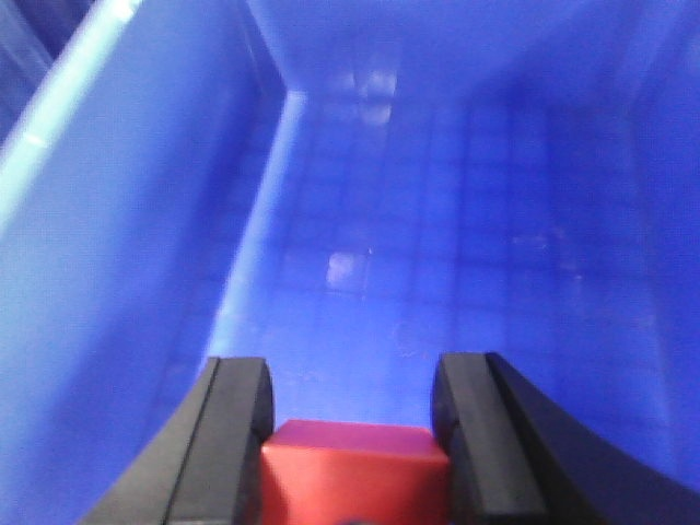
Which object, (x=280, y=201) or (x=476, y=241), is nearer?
(x=476, y=241)

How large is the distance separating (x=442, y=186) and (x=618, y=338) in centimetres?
16.2

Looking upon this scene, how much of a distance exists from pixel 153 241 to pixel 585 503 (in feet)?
0.98

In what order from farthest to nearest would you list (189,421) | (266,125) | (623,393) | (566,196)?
1. (266,125)
2. (566,196)
3. (623,393)
4. (189,421)

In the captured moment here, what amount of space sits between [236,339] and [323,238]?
9.6 centimetres

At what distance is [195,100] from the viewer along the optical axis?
0.36m

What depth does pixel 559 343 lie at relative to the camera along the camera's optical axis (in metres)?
0.35

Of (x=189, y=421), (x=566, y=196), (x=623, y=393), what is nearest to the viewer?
(x=189, y=421)

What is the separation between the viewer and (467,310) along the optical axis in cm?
36.4

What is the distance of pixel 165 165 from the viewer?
0.33 meters

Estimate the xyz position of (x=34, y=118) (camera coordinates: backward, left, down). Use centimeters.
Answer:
(-24.6, 14.2, -5.7)

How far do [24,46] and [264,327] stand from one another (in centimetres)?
26.4

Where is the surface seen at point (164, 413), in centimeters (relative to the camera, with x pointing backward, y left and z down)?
(-34.0, 11.6, 10.6)

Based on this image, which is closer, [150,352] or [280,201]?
[150,352]

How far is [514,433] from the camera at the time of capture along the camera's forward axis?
8.7cm

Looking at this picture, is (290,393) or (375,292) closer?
(290,393)

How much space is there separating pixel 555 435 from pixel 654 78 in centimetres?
39.3

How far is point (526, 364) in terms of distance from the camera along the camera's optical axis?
0.34 meters

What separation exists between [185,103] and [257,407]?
0.939 ft

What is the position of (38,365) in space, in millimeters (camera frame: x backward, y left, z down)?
(-238, 136, 53)

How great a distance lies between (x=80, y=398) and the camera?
26.8 cm

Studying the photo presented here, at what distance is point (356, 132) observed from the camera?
45.8 centimetres

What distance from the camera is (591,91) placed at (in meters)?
0.43
